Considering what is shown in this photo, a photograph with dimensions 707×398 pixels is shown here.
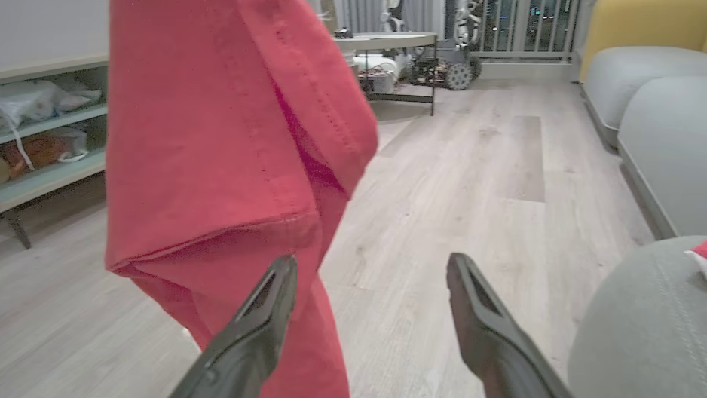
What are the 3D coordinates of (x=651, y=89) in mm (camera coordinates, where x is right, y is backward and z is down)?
(1051, -1275, -387)

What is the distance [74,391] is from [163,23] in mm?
823

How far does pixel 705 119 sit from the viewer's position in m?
0.878

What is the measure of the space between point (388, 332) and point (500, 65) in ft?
11.307

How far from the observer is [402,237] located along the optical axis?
1123 millimetres

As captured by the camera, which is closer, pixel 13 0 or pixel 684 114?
pixel 684 114

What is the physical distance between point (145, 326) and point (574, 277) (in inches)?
39.94

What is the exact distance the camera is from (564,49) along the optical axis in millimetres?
3399

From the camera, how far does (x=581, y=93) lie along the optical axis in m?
2.750

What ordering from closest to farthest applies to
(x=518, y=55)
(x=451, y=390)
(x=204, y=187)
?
(x=204, y=187), (x=451, y=390), (x=518, y=55)

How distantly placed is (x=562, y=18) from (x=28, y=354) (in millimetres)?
4100

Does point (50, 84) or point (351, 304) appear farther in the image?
point (50, 84)

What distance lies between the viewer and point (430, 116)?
2386 mm

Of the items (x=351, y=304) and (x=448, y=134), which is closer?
(x=351, y=304)

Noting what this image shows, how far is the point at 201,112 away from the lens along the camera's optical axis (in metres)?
0.189

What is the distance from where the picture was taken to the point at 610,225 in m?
1.097

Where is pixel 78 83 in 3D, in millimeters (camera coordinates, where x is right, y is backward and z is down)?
(-1008, -1411, -425)

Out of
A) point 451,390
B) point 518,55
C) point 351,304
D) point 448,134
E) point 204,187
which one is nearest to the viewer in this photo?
point 204,187

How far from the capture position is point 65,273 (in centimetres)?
108.6

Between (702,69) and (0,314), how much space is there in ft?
7.892

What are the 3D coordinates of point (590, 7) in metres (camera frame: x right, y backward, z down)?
(1.949, -3.010, -1.573)

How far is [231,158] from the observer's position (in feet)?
0.628

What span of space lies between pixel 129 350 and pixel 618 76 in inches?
80.15
